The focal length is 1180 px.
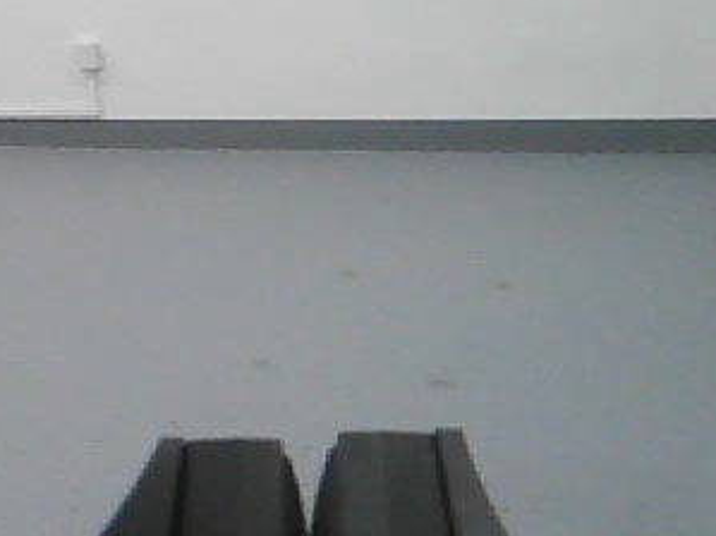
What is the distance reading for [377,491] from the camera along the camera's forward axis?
0.428 feet

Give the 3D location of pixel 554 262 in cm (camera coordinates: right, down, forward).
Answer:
(41.7, -1.3, 254.1)

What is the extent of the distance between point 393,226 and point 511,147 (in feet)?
2.13

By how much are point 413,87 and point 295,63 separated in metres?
0.36

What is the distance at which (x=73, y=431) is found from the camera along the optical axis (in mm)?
2029

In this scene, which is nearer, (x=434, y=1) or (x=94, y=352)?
(x=94, y=352)

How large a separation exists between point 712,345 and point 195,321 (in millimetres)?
998

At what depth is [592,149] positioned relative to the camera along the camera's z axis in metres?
3.25

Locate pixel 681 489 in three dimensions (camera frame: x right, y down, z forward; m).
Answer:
(0.459, 0.315, 1.732)

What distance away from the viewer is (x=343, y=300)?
8.060ft

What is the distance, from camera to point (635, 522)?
1664mm

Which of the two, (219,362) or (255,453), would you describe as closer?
(255,453)

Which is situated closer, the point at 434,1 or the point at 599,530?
the point at 599,530

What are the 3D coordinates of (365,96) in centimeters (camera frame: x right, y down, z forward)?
(2.1, -49.6, 341.3)

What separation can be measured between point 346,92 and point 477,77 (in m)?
0.39

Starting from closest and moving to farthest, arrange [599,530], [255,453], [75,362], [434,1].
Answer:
1. [255,453]
2. [599,530]
3. [75,362]
4. [434,1]

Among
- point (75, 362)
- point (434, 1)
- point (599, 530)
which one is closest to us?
point (599, 530)

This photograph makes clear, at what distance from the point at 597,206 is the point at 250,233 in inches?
32.88

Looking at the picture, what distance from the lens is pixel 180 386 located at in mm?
2153

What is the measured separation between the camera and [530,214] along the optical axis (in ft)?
9.26

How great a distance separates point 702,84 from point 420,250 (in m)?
0.98

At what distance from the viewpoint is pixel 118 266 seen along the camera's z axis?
275.0cm

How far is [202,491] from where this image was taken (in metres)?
0.13
